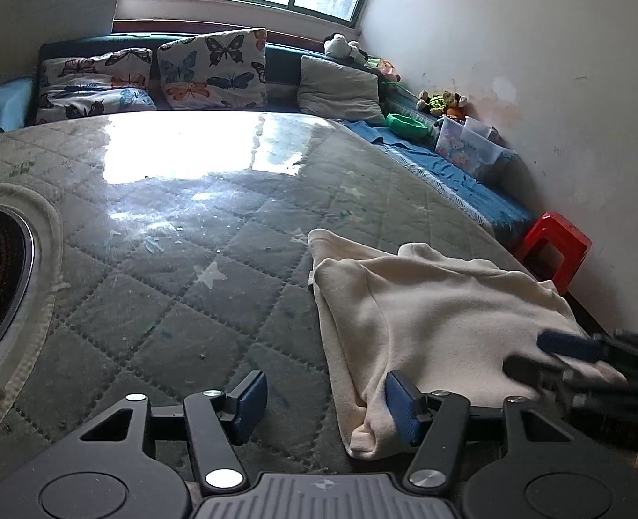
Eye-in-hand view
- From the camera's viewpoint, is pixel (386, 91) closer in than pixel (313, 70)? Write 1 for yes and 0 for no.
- 0
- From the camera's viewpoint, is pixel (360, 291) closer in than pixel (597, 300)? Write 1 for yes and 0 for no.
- 1
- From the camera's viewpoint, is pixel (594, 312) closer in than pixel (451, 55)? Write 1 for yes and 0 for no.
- 1
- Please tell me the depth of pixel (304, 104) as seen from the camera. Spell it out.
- Two hundred centimetres.
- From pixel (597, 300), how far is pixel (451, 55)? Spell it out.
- One hundred eighty-five centimetres.
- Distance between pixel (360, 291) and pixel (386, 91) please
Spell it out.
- Two hundred forty-nine centimetres.
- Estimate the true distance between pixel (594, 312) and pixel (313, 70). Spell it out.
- Two hundred twenty centimetres.
